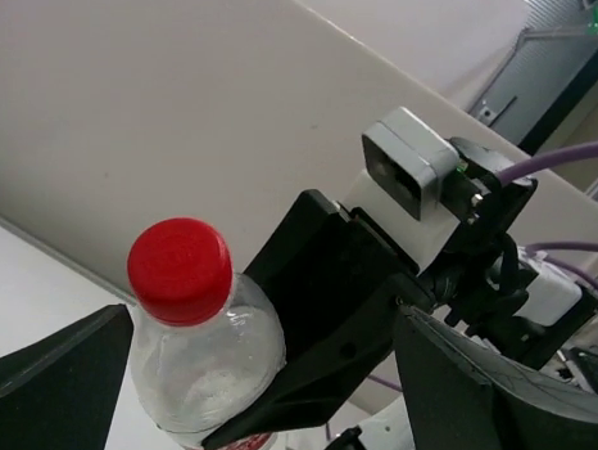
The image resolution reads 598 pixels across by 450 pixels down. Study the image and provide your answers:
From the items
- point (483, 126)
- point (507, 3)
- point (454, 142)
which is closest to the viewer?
point (454, 142)

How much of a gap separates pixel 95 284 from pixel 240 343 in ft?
2.301

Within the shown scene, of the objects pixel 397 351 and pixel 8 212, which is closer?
pixel 397 351

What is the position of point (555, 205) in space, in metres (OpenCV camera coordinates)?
(0.404, -0.031, 0.808)

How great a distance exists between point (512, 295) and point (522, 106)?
3.342 meters

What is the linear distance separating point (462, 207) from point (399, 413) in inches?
17.79

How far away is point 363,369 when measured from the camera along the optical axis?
25.8 cm

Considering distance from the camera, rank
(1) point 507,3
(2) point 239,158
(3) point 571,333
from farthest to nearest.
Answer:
1. (1) point 507,3
2. (2) point 239,158
3. (3) point 571,333

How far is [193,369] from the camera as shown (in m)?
0.208

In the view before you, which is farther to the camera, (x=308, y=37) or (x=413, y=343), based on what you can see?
(x=308, y=37)

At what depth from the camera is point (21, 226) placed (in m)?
0.920

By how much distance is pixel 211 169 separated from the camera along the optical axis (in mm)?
857

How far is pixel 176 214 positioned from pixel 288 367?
2.271 ft

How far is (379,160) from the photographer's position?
9.50 inches

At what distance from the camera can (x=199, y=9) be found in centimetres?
77.1

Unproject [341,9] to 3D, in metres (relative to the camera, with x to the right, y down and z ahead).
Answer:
(0.149, -0.750, 1.804)

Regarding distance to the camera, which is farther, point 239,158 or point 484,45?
point 484,45

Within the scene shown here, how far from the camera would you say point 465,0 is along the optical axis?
178.1 centimetres

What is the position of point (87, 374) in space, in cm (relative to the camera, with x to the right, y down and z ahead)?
(-5.0, 3.5, 11.4)

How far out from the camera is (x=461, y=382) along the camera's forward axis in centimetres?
9.3

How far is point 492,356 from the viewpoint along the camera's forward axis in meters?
0.102

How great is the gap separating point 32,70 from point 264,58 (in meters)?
0.387

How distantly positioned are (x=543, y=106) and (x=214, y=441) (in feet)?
11.811
